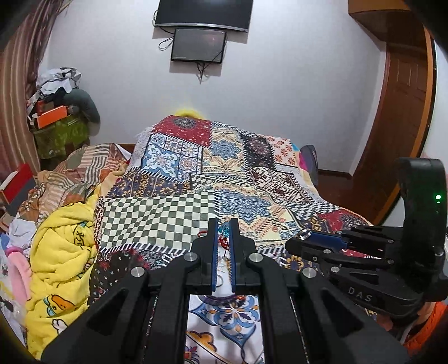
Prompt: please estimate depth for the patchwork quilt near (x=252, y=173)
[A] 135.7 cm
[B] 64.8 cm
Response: [B] 64.8 cm

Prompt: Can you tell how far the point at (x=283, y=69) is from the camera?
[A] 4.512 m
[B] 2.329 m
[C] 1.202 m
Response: [C] 1.202 m

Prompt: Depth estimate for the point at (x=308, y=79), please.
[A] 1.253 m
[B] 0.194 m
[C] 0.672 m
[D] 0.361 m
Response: [A] 1.253 m

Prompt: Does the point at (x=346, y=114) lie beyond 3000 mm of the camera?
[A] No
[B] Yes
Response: [A] No

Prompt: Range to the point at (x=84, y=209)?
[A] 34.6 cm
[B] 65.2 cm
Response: [A] 34.6 cm

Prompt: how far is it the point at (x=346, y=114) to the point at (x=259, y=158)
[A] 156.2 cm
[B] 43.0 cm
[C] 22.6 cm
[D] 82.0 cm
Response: [A] 156.2 cm

